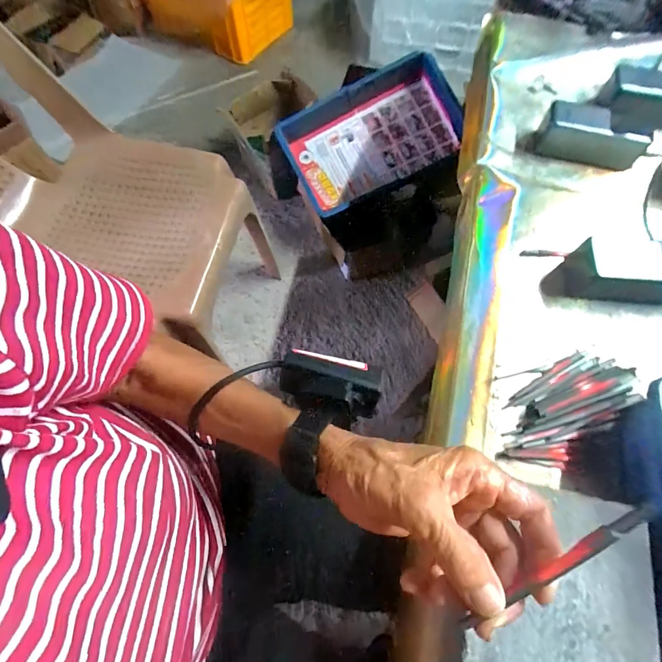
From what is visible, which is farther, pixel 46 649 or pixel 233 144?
pixel 233 144

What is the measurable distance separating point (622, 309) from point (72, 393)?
51.4 cm

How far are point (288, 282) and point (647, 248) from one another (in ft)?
2.583

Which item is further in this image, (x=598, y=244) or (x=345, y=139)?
(x=345, y=139)

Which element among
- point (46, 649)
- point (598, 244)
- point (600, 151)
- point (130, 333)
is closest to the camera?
point (46, 649)

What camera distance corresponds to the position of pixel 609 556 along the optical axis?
0.286m

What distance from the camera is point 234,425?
10.29 inches

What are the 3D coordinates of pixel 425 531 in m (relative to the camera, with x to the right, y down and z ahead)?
(0.045, 0.095, 0.179)

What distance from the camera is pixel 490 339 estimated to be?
0.415m

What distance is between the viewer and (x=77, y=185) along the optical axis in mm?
690

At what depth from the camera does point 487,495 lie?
197mm

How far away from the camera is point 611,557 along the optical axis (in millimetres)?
286

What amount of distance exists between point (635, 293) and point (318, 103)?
32.52 inches

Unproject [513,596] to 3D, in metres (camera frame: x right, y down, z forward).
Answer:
(0.085, 0.124, 0.175)

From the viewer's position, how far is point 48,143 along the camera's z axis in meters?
1.067

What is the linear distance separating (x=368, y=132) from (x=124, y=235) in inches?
25.65

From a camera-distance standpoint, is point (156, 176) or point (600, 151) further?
point (156, 176)

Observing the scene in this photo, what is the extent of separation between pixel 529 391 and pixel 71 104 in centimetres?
80.7

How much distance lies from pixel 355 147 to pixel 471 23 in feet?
2.222

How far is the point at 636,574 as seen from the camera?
28.6 cm

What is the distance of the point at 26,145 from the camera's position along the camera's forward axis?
3.525ft

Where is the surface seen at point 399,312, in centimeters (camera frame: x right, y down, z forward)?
(18.6, -5.1, 101.9)

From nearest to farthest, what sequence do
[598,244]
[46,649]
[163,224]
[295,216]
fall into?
[46,649] → [598,244] → [163,224] → [295,216]
